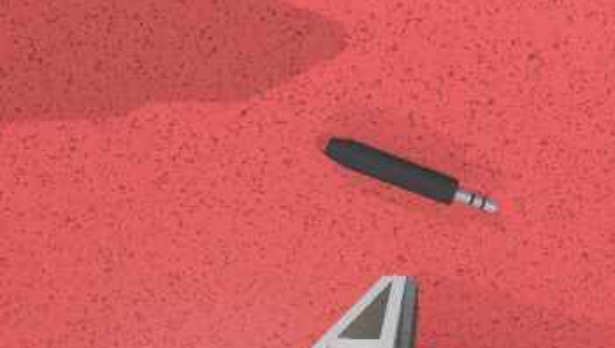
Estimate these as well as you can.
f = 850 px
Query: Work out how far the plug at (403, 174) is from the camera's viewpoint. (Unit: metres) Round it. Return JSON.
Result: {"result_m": 0.24}
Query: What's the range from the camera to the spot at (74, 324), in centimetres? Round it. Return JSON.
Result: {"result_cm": 29}
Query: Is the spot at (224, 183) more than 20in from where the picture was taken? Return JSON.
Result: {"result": false}
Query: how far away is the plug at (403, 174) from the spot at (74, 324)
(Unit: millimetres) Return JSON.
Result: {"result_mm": 120}
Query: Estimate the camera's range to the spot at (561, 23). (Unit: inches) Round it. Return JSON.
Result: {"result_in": 9}
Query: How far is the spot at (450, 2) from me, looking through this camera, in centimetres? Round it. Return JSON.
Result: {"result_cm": 22}
